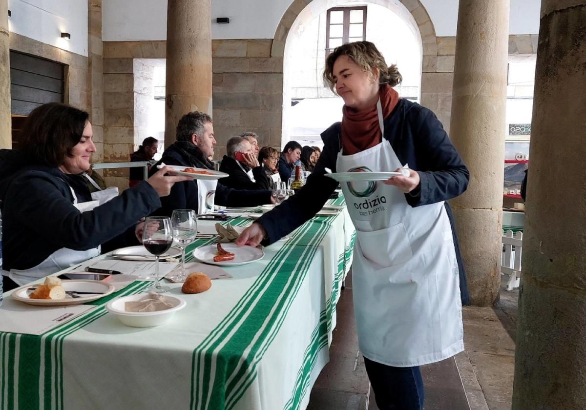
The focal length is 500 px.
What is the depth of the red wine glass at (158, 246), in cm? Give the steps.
Edges: (158, 216), (158, 293)
Actual span: about 23.8 cm
Span in pixels = 293 - 216 = 77 px
Depth = focal length * actual span / span in pixels = 500 * 23.8 / 77 = 154.5 cm
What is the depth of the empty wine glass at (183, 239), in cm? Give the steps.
Edges: (183, 209), (184, 281)
Actual span: about 24.5 cm
Span in pixels = sqrt((184 - 183)^2 + (281 - 209)^2) = 72 px
Depth = focal length * actual span / span in pixels = 500 * 24.5 / 72 = 170.1 cm
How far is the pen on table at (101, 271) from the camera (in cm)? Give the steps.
Edges: (84, 269), (121, 273)
Actual span: about 13.5 cm
Span in pixels = sqrt((121 - 84)^2 + (273 - 269)^2) = 37 px
Depth = focal length * actual span / span in pixels = 500 * 13.5 / 37 = 182.4 cm
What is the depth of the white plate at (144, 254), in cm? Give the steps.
Edges: (111, 252), (180, 254)
Actual span: about 28.6 cm
Span in pixels = sqrt((180 - 111)^2 + (254 - 252)^2) = 69 px
Depth = focal length * actual span / span in pixels = 500 * 28.6 / 69 = 207.2 cm
